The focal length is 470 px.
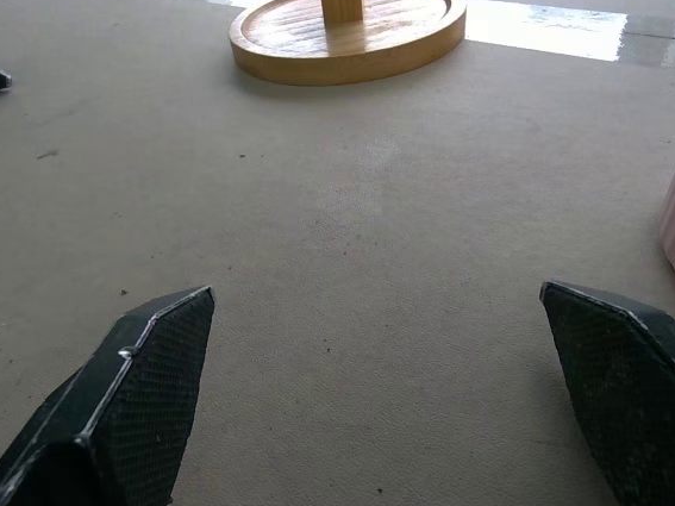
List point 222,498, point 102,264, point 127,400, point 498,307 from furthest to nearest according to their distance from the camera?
point 102,264, point 498,307, point 222,498, point 127,400

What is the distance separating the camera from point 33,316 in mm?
131

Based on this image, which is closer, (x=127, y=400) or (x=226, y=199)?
(x=127, y=400)

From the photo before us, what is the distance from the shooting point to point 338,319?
0.380 ft

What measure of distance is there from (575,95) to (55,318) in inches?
7.51

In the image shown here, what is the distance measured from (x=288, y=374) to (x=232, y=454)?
2.0 centimetres

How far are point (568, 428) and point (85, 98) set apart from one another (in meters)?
0.250

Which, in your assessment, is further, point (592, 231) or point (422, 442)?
point (592, 231)

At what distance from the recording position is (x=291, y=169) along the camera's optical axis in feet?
0.538

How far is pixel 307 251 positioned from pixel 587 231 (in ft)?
0.249

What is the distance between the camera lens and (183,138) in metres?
0.190

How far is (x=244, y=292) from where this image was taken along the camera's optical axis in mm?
126

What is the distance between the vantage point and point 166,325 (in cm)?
7.7

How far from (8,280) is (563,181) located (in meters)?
0.173

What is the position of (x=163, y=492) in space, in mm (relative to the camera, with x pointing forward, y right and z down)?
(73, -27, 38)

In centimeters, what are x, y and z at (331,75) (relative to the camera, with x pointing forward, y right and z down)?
(21.0, -0.3, -8.0)

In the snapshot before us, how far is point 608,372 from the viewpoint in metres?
0.077

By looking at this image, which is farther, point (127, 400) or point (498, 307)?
point (498, 307)

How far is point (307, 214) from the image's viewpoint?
0.146 meters

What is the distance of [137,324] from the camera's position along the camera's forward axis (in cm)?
7.3

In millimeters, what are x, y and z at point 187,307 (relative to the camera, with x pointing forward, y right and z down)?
(87, -28, 10)

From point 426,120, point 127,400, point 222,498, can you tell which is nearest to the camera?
point 127,400

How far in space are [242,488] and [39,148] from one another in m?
0.183
